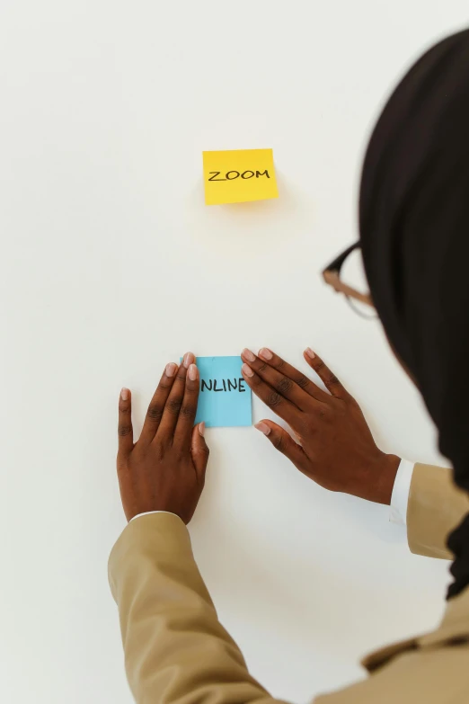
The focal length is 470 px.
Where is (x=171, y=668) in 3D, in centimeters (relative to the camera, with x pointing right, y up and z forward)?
(-6, -31, 47)

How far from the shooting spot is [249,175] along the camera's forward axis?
764 millimetres

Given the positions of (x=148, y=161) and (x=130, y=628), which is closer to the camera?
(x=130, y=628)

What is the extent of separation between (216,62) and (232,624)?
896 mm

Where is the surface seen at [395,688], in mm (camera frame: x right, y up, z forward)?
(116, -242, 341)

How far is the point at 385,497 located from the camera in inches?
29.1

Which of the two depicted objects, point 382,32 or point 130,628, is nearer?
point 130,628

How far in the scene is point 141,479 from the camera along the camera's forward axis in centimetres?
70

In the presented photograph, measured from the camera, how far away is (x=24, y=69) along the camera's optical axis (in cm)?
76

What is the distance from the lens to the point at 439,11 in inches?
31.7

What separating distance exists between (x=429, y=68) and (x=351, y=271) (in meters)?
0.43

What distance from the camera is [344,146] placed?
0.79 meters

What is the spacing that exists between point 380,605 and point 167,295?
60 cm

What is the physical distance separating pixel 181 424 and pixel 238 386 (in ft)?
0.36

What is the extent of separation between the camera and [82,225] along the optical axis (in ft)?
2.47

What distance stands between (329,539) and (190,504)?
9.2 inches

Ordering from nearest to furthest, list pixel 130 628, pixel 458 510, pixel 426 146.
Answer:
pixel 426 146
pixel 130 628
pixel 458 510

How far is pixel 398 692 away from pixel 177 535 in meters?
0.36

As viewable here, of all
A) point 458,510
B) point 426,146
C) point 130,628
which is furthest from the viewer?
point 458,510

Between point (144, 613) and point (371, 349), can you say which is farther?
point (371, 349)

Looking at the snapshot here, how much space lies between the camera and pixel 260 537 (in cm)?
75

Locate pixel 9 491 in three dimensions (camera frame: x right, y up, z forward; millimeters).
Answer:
(-351, -217, 738)

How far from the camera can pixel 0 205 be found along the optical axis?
0.75 metres
